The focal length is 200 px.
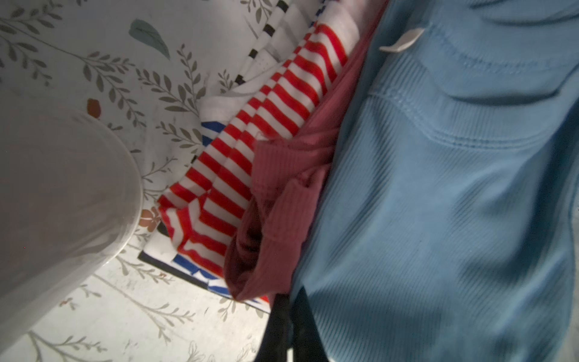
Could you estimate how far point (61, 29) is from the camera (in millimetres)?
104

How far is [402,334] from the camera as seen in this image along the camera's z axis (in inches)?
3.75

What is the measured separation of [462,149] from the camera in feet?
0.292

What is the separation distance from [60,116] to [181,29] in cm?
7.6

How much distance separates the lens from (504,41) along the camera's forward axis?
0.087 metres

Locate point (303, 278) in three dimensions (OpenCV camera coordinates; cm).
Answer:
(0.6, 3.7, 8.3)

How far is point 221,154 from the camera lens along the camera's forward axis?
10.1cm

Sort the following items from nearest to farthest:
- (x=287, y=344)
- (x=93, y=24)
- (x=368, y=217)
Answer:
(x=287, y=344) → (x=368, y=217) → (x=93, y=24)

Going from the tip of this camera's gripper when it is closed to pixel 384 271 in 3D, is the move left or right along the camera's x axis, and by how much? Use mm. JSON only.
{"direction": "right", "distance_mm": 44}

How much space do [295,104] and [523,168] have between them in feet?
0.363

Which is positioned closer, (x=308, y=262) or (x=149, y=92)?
(x=308, y=262)

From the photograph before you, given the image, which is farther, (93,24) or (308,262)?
(93,24)

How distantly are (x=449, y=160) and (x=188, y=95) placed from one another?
0.468 ft

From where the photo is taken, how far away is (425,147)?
0.087 m

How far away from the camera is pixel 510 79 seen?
8.8 centimetres

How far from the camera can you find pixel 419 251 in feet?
0.317

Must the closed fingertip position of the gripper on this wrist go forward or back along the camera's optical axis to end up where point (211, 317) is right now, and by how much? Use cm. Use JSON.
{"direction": "forward", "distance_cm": 4.2}

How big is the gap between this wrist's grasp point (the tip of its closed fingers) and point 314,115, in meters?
0.080

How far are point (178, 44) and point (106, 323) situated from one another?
0.523ft

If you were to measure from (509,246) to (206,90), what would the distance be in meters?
0.179

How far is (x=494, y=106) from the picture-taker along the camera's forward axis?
87mm

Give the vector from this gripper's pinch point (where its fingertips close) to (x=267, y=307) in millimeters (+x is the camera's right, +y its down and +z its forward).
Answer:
(-16, 32, 45)

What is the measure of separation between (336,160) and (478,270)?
0.286 feet

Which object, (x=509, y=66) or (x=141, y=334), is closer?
(x=509, y=66)

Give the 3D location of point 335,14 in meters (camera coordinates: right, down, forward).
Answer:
(0.023, -0.077, 0.100)

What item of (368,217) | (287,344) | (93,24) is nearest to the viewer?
(287,344)

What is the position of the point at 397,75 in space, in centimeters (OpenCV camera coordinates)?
(4.3, -4.0, 8.2)
